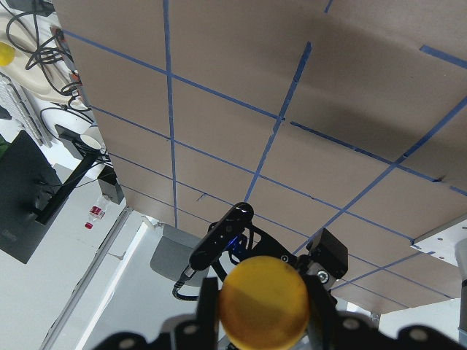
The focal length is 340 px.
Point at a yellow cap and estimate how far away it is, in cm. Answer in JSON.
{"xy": [7, 51], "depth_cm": 88.0}
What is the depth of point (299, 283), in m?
0.143
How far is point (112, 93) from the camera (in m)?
0.811
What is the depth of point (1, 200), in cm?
105.4
